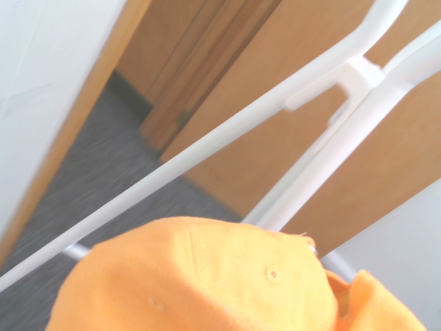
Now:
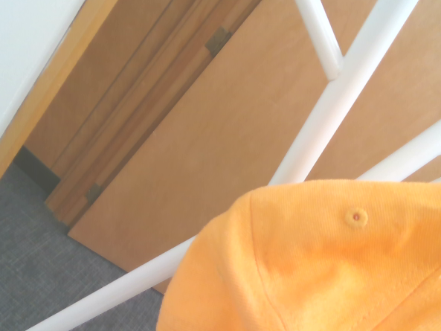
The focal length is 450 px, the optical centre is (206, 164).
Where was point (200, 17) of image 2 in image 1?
out of view
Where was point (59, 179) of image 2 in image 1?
[152, 106]
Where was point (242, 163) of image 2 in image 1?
hidden
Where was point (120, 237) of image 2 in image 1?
[208, 163]
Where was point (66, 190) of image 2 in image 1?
[158, 117]
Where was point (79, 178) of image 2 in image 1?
[169, 106]
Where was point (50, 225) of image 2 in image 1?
[144, 149]
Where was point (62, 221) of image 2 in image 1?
[155, 147]
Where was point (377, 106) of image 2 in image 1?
out of view
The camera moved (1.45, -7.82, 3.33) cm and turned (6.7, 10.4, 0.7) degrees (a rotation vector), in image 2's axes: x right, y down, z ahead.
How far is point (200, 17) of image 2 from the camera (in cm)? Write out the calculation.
In image 1: out of view, so can't triangulate
Depth by eye ≈ 143.5 cm
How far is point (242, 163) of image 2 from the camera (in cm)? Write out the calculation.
In image 1: hidden, so can't triangulate
Depth by eye ≈ 163.7 cm
